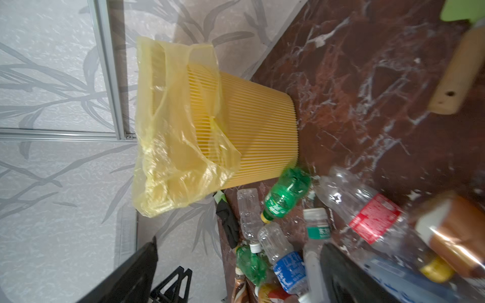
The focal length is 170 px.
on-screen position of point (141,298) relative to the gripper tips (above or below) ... below
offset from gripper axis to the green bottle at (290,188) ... right by 4 in / down by 5 in
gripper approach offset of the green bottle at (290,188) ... 8 in
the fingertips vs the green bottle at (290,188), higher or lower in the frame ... lower
